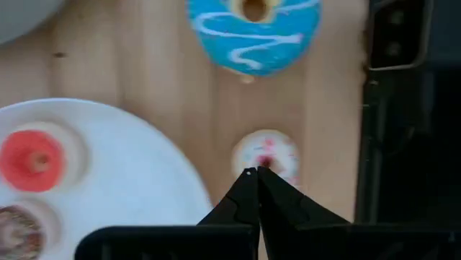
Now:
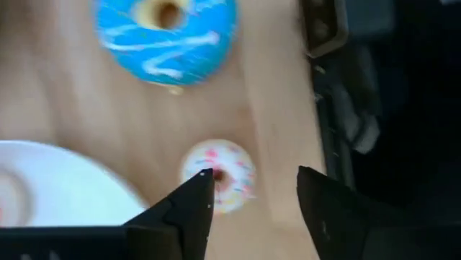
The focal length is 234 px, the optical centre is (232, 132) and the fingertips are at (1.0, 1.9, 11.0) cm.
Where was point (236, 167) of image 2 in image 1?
[288, 158]
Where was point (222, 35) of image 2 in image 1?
[304, 36]
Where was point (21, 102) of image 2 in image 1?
[90, 63]
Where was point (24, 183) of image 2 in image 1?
[83, 140]
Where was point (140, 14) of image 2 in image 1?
[232, 4]
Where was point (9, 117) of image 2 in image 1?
[77, 75]
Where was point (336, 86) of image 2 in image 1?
[384, 99]
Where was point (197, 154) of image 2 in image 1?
[256, 140]
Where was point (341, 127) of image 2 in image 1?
[378, 137]
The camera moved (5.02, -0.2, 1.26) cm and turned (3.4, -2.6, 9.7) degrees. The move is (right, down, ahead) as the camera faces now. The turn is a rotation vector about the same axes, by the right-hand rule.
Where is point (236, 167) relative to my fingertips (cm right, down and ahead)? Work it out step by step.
Match in image 1: (288, 158)
Lens distortion: small
With the camera's turn undone = (288, 158) rotated by (-3.4, 2.6, -9.7) degrees = (305, 162)
Disparity in x = 305 - 236 = 69 px
Pixels from centre = 305 - 232 = 73 px
Depth = (focal length · move right - pixels from centre · move ahead) / disparity = (234 · 5.02 - 73 · 1.26) / 69 = (1174.68 - 91.98) / 69 = 1082.7 / 69 = 15.7 cm
Right of the camera = (x - centre x) · depth / focal length = (236 - 232) · 15.7 / 234 = 0.3 cm
Down from the camera = (y - centre y) · depth / focal length = (167 - 132) · 15.7 / 234 = 2.3 cm
Offset = (right, down, depth) - fingertips = (0.3, 2.3, 15.7) - (1.0, 1.9, 11.0) = (-0.7, 0.4, 4.7) cm
Would closing now pinch that exact spot? no
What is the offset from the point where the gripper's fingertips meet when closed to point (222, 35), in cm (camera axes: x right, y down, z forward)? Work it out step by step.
Match in image 1: (304, 36)
Lens distortion: small
With the camera's turn undone = (304, 36) rotated by (-3.4, 2.6, -9.7) degrees = (298, 39)
Disparity in x = 298 - 222 = 76 px
Pixels from centre = 298 - 232 = 66 px
Depth = (focal length · move right - pixels from centre · move ahead) / disparity = (234 · 5.02 - 66 · 1.26) / 76 = (1174.68 - 83.16) / 76 = 1091.52 / 76 = 14.4 cm
Right of the camera = (x - centre x) · depth / focal length = (222 - 232) · 14.4 / 234 = -0.6 cm
Down from the camera = (y - centre y) · depth / focal length = (35 - 132) · 14.4 / 234 = -6.0 cm
Offset = (right, down, depth) - fingertips = (-0.6, -6.0, 14.4) - (1.0, 1.9, 11.0) = (-1.6, -7.9, 3.4) cm
Would closing now pinch that exact spot? no
